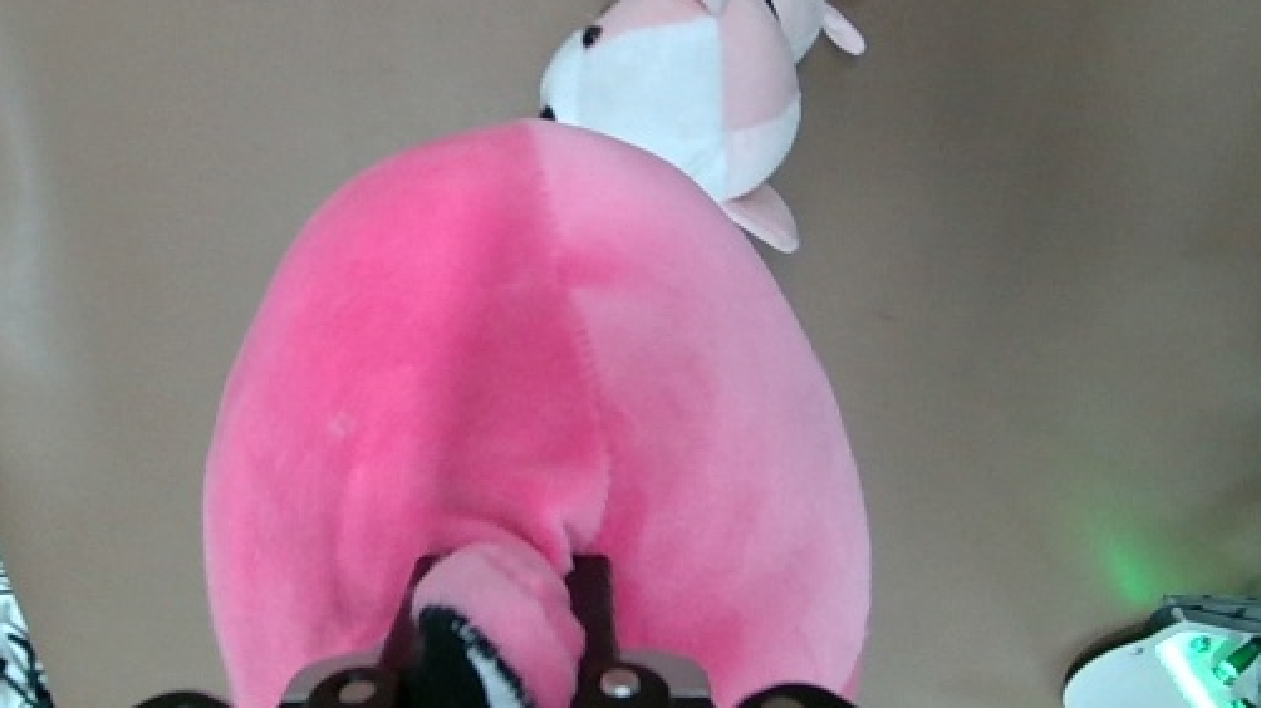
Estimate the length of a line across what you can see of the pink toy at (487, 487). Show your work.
Real span: about 11.5 cm
Edge pixels: (213, 619), (802, 336)
Apparent span = sqrt((802 - 213)^2 + (619 - 336)^2) = 653 px
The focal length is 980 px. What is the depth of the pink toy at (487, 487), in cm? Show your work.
Distance = focal length * real span / apparent span = 980 * 11.5 / 653 = 17.3 cm
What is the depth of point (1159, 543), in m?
0.758
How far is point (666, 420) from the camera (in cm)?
16.0
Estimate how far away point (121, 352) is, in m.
0.674
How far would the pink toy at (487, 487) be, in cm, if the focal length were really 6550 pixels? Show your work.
Distance = focal length * real span / apparent span = 6550 * 11.5 / 653 = 115.4 cm
